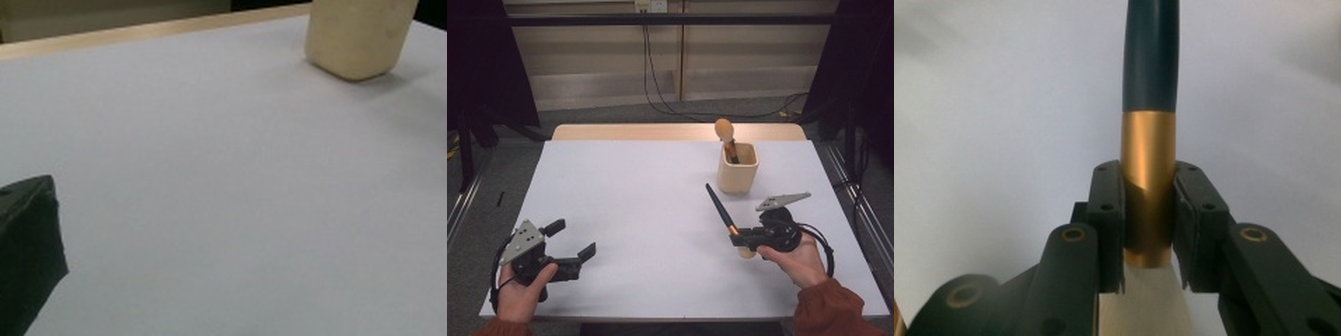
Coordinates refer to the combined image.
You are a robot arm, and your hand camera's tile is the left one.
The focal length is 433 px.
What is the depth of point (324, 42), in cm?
43.7
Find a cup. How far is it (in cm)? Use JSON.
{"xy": [364, 15], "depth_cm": 39.8}
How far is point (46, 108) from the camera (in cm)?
34.0
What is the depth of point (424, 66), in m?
0.499
